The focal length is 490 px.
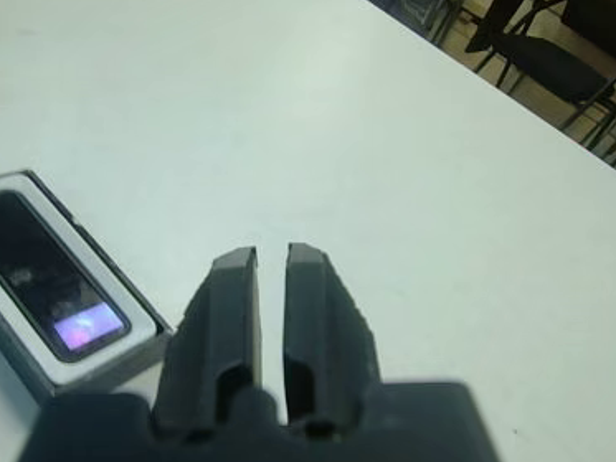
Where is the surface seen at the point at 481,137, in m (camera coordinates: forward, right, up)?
(0.480, 0.160, 0.085)

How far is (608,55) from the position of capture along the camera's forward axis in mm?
2134

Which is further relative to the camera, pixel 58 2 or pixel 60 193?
pixel 58 2

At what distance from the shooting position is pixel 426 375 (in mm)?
242

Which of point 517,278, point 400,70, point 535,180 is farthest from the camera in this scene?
point 400,70

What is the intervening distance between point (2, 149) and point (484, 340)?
277 millimetres

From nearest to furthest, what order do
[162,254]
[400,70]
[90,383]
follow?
[90,383], [162,254], [400,70]

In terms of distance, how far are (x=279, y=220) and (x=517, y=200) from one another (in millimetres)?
225

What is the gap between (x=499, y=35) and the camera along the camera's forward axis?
214.4 centimetres

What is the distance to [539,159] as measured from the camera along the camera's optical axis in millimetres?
494

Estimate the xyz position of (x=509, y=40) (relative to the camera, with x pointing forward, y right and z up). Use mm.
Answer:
(2122, 806, 762)

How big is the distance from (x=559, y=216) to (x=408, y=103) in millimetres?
165

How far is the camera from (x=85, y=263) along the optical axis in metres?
0.187

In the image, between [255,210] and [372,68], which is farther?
[372,68]

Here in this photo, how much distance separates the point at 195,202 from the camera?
10.66 inches

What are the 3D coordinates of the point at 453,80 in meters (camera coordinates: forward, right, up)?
(0.571, 0.158, 0.165)

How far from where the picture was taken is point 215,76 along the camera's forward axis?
0.383 meters

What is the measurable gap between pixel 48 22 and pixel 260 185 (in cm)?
20.4

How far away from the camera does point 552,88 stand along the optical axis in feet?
6.469

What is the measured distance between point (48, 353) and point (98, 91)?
0.688ft

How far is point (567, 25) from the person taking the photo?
222.2 centimetres

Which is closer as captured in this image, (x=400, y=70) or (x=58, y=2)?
(x=58, y=2)

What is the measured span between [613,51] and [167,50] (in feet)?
7.285
